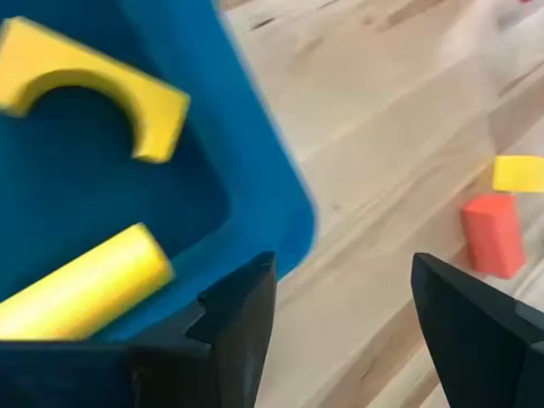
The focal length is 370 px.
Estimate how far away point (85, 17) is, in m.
0.15
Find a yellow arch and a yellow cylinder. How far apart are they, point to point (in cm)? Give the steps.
Yellow arch: at (91, 65), depth ~ 13.3 cm
Yellow cylinder: at (78, 285), depth ~ 14.1 cm
Offset across the image ~ 8.2 cm
Depth offset = 14.1 - 13.3 = 0.8 cm
Straight-line distance = sqrt(offset across the image**2 + depth offset**2) = sqrt(8.2**2 + 0.8**2) = 8.2 cm
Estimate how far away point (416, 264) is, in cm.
10.1
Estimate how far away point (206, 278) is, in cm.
16.2
